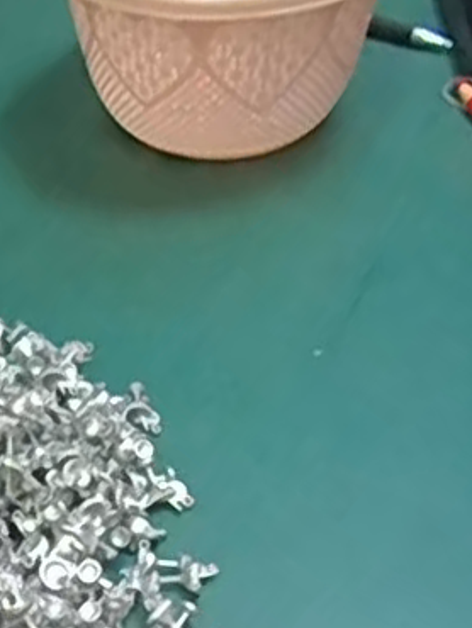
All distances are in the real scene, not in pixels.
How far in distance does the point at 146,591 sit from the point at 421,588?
0.267ft

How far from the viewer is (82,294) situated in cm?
38.5

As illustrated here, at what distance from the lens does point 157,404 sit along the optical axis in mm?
343

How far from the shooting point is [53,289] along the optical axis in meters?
0.386

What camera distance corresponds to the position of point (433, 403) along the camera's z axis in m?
0.346

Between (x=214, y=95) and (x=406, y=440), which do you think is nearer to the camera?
(x=406, y=440)

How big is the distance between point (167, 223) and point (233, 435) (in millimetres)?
117

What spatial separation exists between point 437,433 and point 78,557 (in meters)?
0.129

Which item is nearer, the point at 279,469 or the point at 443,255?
the point at 279,469

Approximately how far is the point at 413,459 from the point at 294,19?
0.550 feet

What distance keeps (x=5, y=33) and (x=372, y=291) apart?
263mm

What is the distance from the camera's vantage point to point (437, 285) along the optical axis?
1.271 ft

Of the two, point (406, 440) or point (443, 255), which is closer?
point (406, 440)

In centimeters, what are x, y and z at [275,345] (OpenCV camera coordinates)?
(1.4, 1.2, 37.1)

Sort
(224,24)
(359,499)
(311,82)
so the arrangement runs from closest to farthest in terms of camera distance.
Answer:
(359,499), (224,24), (311,82)

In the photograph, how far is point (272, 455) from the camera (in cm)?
33.1

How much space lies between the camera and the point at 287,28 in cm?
39.1

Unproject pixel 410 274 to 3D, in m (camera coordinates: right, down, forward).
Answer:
(0.064, -0.014, 0.392)

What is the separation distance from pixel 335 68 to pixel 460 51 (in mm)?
103

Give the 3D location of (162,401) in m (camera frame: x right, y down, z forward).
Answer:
(-0.025, 0.030, 0.345)

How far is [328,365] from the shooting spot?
1.187 feet

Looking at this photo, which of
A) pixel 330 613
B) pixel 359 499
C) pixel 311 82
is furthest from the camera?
pixel 311 82

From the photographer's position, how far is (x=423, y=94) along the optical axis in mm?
491
